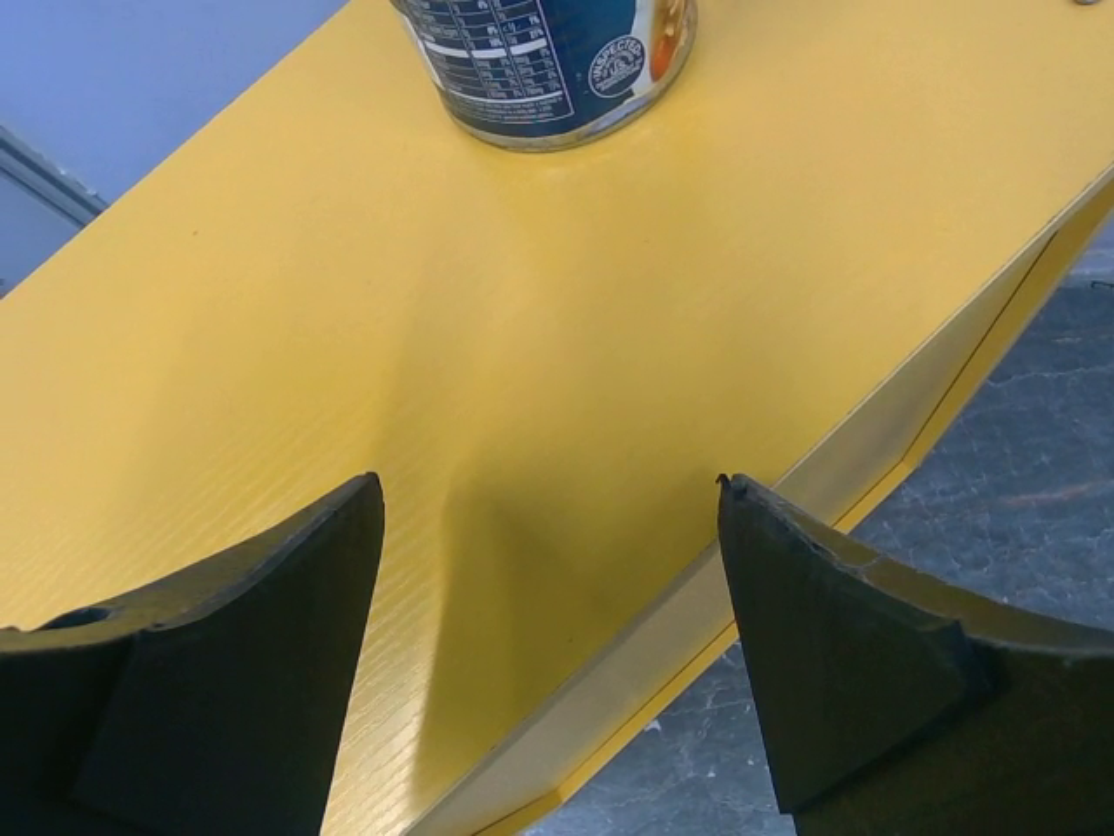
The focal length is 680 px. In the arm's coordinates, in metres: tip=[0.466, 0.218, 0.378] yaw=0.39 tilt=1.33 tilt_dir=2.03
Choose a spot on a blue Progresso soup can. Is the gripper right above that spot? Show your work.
Blue Progresso soup can: pixel (535, 74)
Going straight down, the gripper lands at: (564, 514)
Offset right in the picture ≈ 0.002 m
Offset up in the picture ≈ 0.107 m
Picture right, in the arm's axes = (cos(yaw), sin(yaw)) = (cos(0.39), sin(0.39)) = (0.925, 0.380)
Picture up, in the arm's axes = (-sin(yaw), cos(yaw)) = (-0.380, 0.925)
Move = offset right × picture right + offset up × picture up = 0.002 × (0.925, 0.380) + 0.107 × (-0.380, 0.925) = (-0.039, 0.100) m
Goal = tip + move = (0.466, 0.218) + (-0.039, 0.100) = (0.427, 0.318) m
Distance to move = √((-0.039)² + 0.100²) = 0.107 m
Lined up (within 0.02 m)? 0.107 ≥ 0.02, so no
